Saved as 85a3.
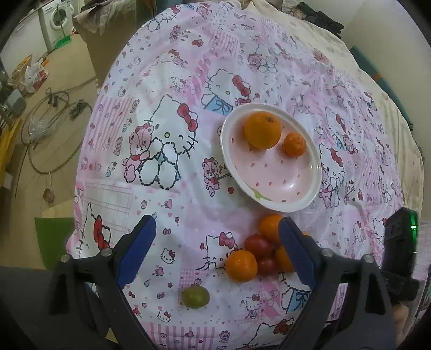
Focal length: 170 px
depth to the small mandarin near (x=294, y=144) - 27 centimeters
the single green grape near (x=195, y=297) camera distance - 15 centimeters
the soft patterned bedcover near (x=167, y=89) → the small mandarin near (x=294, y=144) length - 23 centimeters
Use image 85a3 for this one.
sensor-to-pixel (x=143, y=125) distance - 21 centimeters
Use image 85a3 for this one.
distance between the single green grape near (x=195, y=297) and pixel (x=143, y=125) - 23 centimeters
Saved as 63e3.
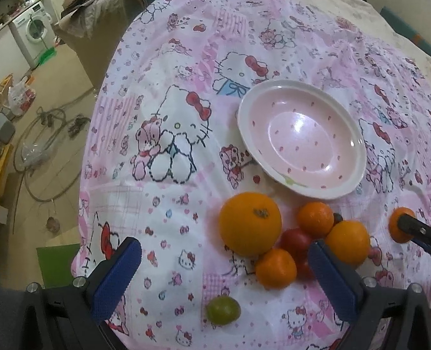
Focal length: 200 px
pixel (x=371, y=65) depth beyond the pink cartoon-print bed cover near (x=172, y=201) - 14 centimeters
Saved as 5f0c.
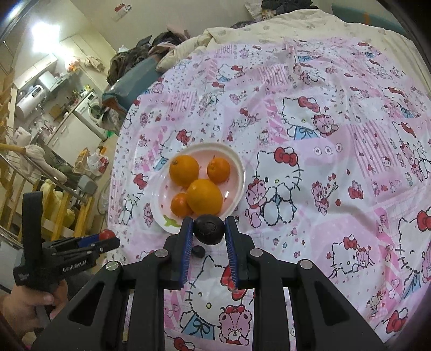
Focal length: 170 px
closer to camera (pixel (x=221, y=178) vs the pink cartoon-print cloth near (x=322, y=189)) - The pink cartoon-print cloth near (x=322, y=189)
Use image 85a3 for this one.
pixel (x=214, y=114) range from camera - 26 centimeters
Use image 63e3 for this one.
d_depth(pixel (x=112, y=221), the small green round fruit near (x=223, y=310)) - 5 centimeters
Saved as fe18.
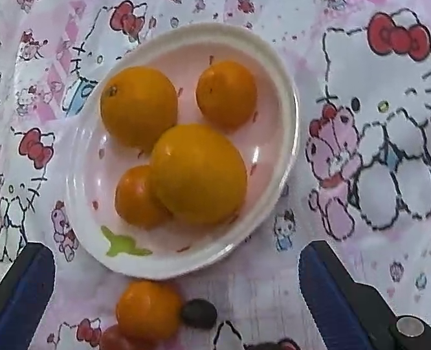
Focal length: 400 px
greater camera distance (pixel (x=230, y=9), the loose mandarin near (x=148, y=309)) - Pixel (x=230, y=9)
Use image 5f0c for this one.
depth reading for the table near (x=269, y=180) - 26 centimeters
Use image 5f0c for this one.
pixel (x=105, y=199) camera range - 132 centimeters
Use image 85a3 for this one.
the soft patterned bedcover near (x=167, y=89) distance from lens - 23 centimeters
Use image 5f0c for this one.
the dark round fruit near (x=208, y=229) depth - 11 centimeters
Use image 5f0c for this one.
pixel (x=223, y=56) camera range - 54 centimeters
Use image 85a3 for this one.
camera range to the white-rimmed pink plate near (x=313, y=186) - 26 centimeters
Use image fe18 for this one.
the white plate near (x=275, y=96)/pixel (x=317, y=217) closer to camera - Pixel (x=317, y=217)
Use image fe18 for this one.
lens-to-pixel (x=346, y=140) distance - 22 centimeters
